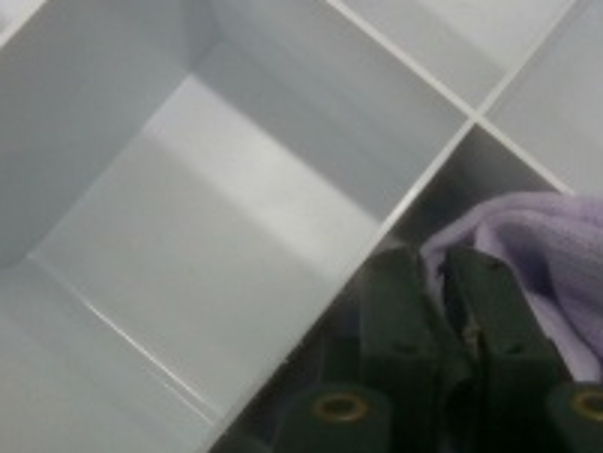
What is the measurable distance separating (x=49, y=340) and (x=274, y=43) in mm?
74

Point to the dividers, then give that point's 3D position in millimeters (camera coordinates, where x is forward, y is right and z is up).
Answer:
[34,154], at (129, -50, 13)

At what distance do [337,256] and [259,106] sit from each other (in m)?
0.040

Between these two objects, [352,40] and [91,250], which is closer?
[352,40]

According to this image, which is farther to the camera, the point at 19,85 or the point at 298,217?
the point at 298,217

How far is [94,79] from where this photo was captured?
0.127m

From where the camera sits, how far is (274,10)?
0.120 m

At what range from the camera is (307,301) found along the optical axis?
149mm

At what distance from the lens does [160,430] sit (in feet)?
0.432

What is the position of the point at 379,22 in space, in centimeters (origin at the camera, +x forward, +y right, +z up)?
(15.9, 1.9, 4.9)

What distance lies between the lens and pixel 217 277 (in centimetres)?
15.1

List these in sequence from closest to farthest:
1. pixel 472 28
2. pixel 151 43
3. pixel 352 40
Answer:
1. pixel 352 40
2. pixel 151 43
3. pixel 472 28

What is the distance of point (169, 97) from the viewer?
0.158 metres

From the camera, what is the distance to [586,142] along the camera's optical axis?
152 mm

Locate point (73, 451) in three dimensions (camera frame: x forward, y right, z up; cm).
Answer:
(9.8, -3.3, -3.3)

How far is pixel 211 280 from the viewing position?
0.151 meters

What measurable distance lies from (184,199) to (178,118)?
19 mm

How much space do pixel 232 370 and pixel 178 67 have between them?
0.226 ft
